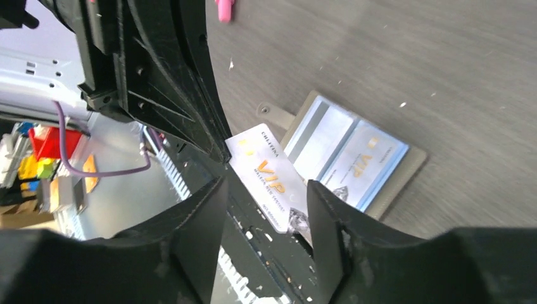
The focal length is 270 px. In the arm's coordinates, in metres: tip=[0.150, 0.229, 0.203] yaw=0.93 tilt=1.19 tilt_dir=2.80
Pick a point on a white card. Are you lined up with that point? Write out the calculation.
White card: at (263, 168)
Where the gripper would land if lowered vertically: (299, 188)
Gap right in the image ~ -0.022 m
Gap up in the image ~ 0.014 m
Image right, in the arm's axes = (cos(yaw), sin(yaw)) = (cos(0.93), sin(0.93)) = (0.598, 0.802)
Image up, in the arm's axes = (-sin(yaw), cos(yaw)) = (-0.802, 0.598)
Move = gap right * image right + gap up * image up = -0.022 * (0.598, 0.802) + 0.014 * (-0.802, 0.598) = (-0.024, -0.009) m
Goal = tip + move = (0.150, 0.229) + (-0.024, -0.009) = (0.126, 0.220) m
Length of the move = sqrt((-0.024)**2 + (-0.009)**2) = 0.026 m
Lined up (within 0.02 m)? 0.026 >= 0.02, so no
